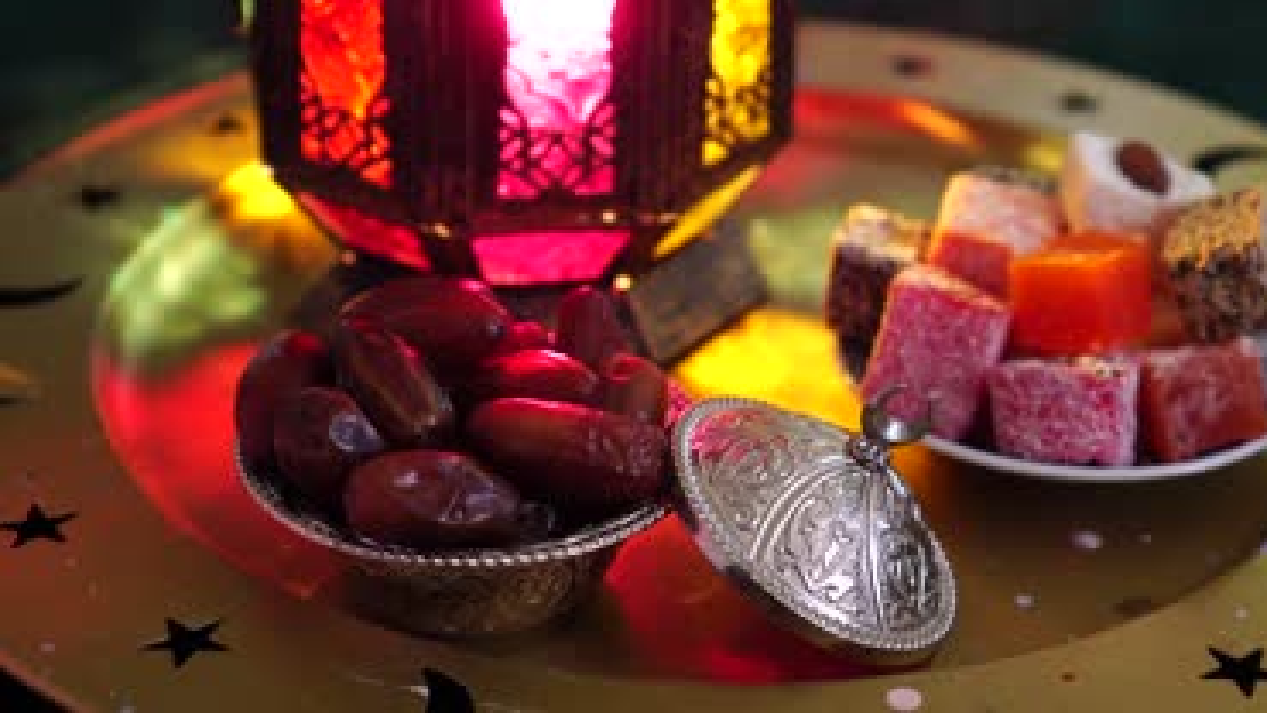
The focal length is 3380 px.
[INFO] the silver bowl depth value: 668 mm
[INFO] Euclidean the white plate located at <1124, 471>–the powdered sweet cube located at <936, 347>: 50 mm
[INFO] the white plate distance to camera: 738 mm
[INFO] point-to-point distance the pile of dates located at <457, 416>–point <840, 97>: 268 mm
[INFO] point <1011, 471> observed depth: 743 mm
[INFO] estimated depth of the pile of dates: 695 mm
[INFO] real distance the silver bowl located at <460, 570> to point <1011, 471>: 137 mm
[INFO] the powdered sweet cube located at <936, 347> z-depth: 747 mm
